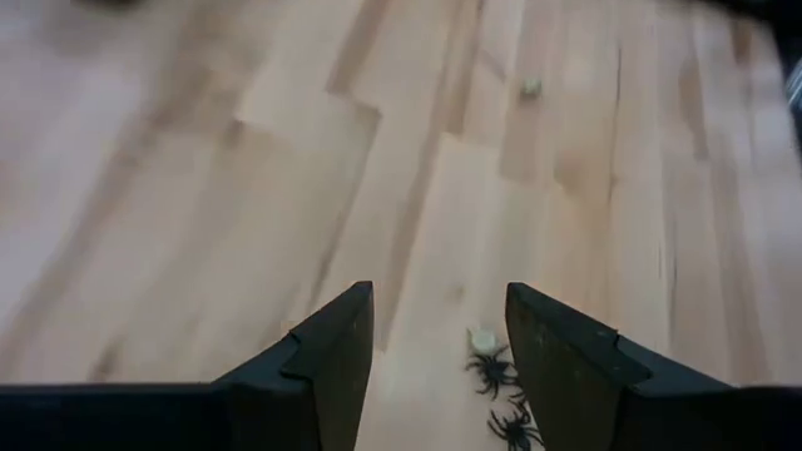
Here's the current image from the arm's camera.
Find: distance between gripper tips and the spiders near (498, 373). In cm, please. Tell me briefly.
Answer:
Measured at the fingertips, my distance to the spiders near (498, 373) is 14.0 cm.
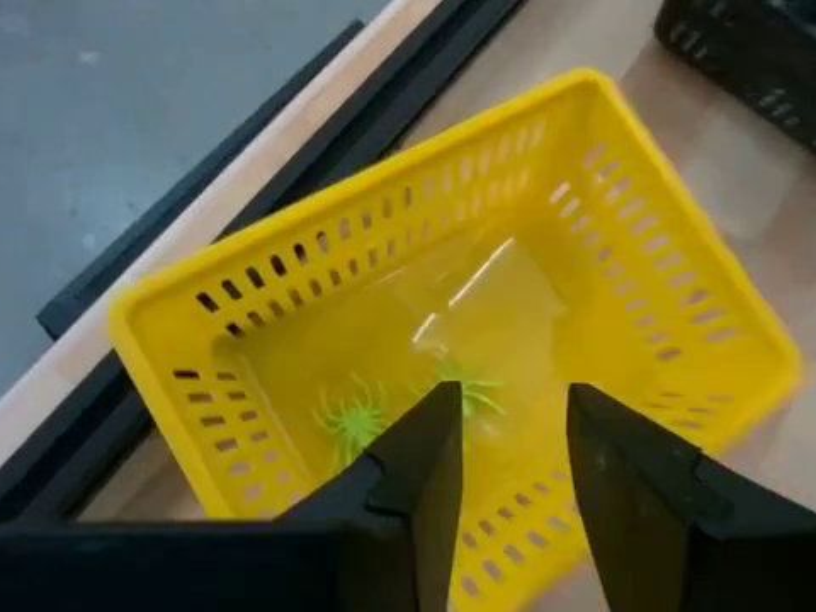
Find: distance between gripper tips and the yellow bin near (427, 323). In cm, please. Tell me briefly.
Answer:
Measured at the fingertips, my distance to the yellow bin near (427, 323) is 9.1 cm.
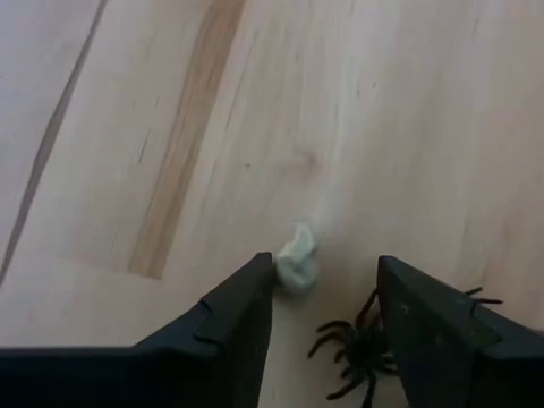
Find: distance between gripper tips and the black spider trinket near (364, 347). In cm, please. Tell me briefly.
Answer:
Measured at the fingertips, my distance to the black spider trinket near (364, 347) is 2.6 cm.
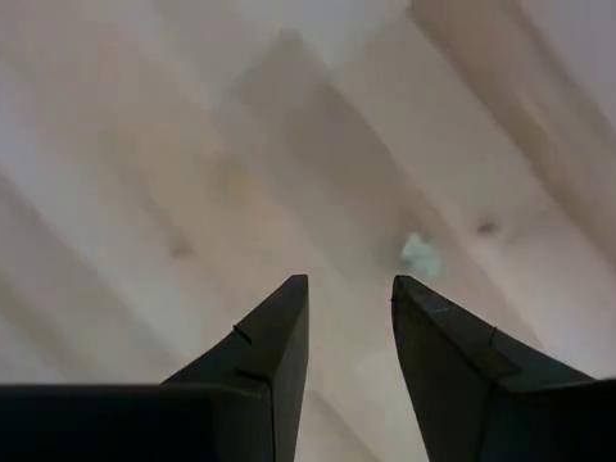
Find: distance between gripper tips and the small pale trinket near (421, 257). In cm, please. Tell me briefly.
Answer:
Measured at the fingertips, my distance to the small pale trinket near (421, 257) is 5.4 cm.
